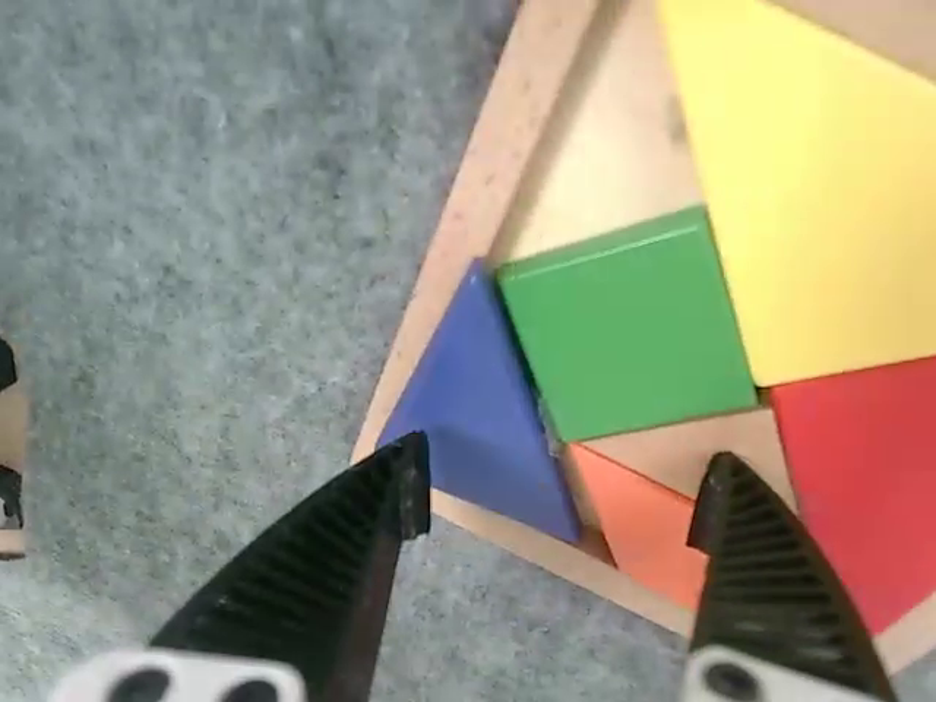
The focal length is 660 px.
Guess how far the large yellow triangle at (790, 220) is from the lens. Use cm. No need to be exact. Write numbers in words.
Ten centimetres.
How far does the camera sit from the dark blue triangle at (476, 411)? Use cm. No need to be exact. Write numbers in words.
Twelve centimetres.
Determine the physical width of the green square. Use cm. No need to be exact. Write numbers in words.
Three centimetres.
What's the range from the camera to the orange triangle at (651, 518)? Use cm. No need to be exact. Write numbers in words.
Thirteen centimetres.
